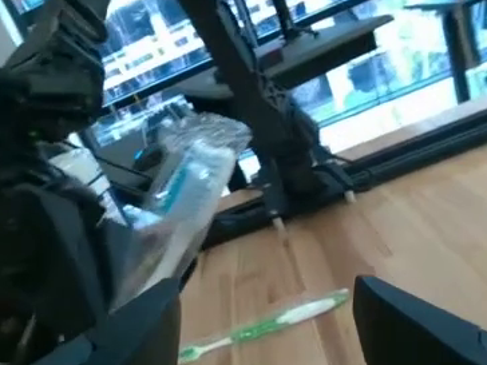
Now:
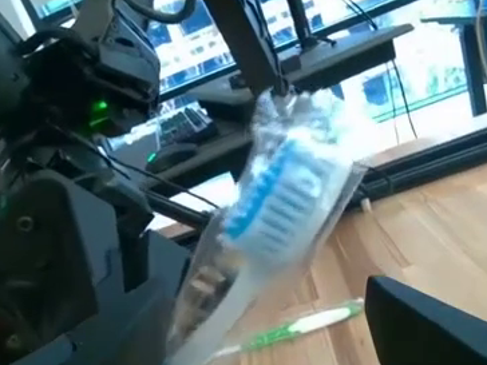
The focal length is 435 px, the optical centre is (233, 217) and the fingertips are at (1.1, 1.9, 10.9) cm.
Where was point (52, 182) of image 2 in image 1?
[27, 192]
